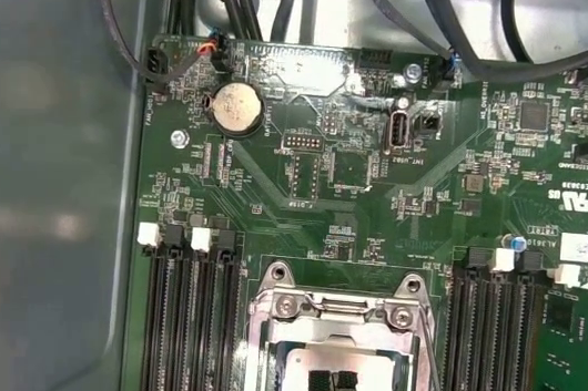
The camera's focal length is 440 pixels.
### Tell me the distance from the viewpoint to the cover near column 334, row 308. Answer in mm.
Roughly 176 mm

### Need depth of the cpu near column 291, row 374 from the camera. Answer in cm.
Roughly 17.4 cm

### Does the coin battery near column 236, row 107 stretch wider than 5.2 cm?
No

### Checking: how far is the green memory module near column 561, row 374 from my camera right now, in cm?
Roughly 15.9 cm

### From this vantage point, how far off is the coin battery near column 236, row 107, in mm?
Roughly 177 mm

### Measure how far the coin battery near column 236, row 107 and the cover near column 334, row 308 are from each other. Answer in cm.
Roughly 9.0 cm

